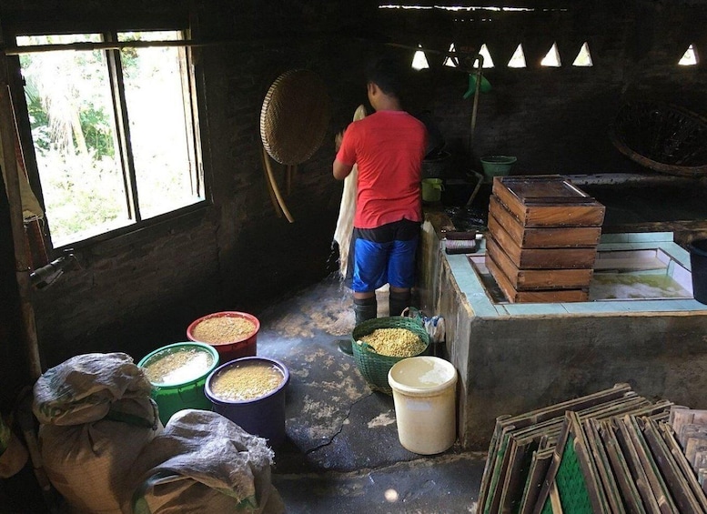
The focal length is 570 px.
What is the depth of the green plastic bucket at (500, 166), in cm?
542.2
